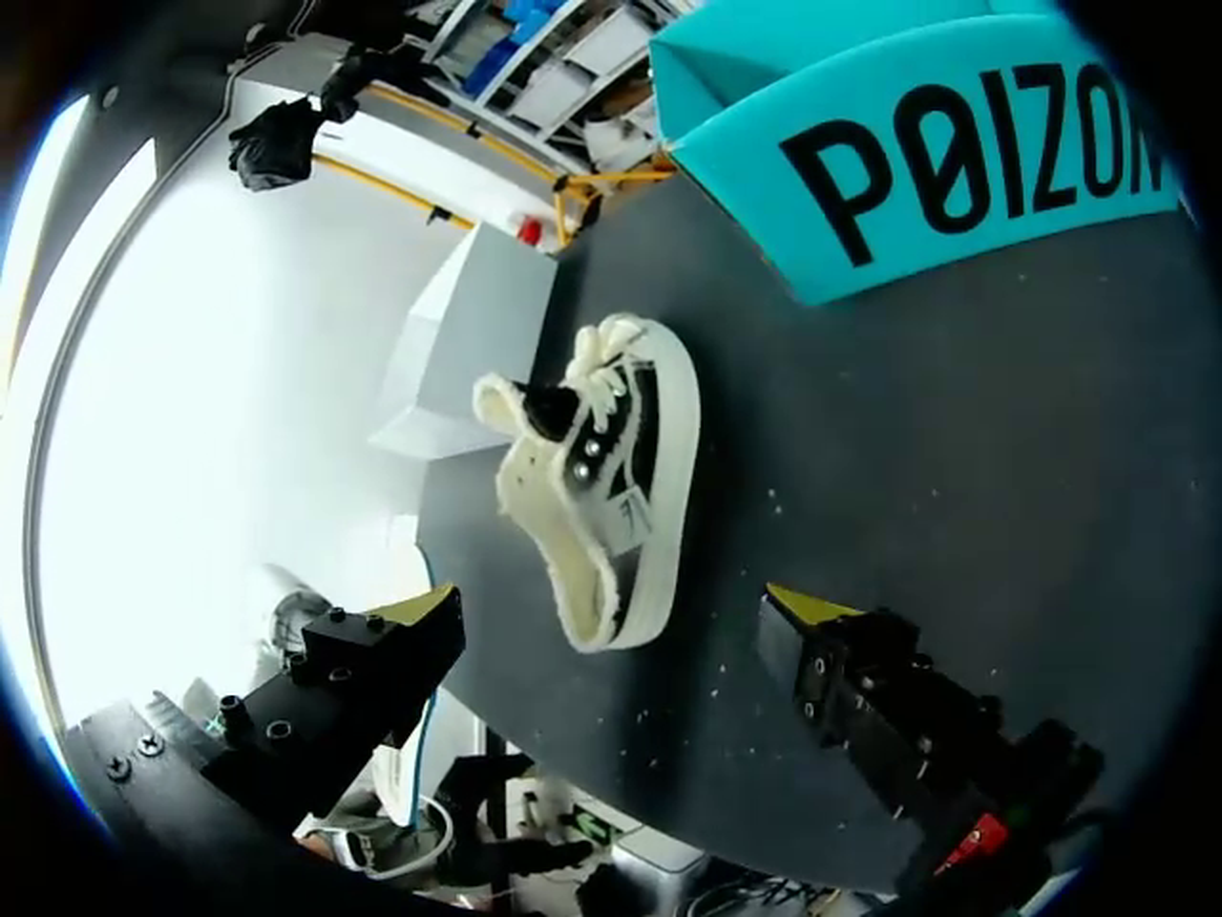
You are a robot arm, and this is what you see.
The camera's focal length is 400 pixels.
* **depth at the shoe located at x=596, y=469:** 0.247 m.
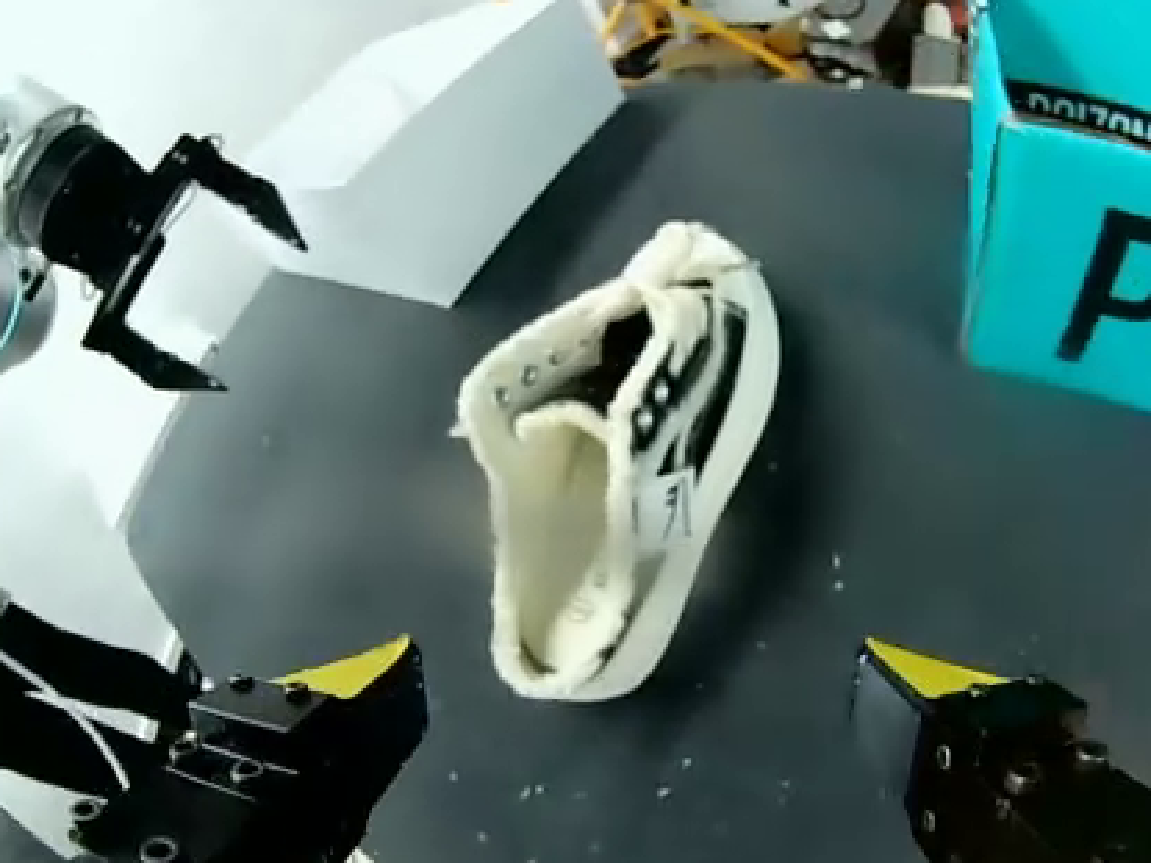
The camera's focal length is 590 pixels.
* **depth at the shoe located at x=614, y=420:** 0.213 m.
